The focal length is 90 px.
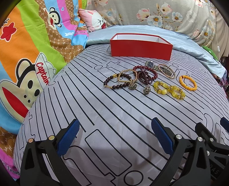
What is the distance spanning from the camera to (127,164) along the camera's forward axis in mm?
89

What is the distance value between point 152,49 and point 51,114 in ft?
1.168

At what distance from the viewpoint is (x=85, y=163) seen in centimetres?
9.1

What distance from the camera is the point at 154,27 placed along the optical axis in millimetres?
824

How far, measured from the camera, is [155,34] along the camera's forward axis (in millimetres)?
539

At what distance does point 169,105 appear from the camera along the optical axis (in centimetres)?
14.9

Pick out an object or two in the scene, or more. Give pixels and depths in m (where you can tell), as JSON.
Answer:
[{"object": "yellow chunky bracelet", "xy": [169, 90]}, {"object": "pale blue cover", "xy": [185, 41]}, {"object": "orange bead bracelet", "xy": [187, 82]}, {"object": "colourful cartoon quilt", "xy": [28, 50]}, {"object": "watch", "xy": [150, 64], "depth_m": 0.237}, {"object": "open red box", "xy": [141, 48], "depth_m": 0.270}]

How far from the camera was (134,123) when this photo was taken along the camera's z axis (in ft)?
0.437

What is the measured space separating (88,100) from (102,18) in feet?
3.895

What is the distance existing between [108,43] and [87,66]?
273mm

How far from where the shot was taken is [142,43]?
255mm

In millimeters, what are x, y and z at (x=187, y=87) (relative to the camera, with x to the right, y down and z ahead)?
(190, -14, 170)

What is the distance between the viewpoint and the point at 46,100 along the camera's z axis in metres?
0.179

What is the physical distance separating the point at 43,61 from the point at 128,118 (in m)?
0.309

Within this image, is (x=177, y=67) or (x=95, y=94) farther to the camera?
(x=177, y=67)

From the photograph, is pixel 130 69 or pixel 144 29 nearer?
pixel 130 69

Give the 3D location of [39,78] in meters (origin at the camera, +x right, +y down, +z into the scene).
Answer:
(-0.244, -0.047, 0.205)

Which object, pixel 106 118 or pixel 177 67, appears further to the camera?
pixel 177 67
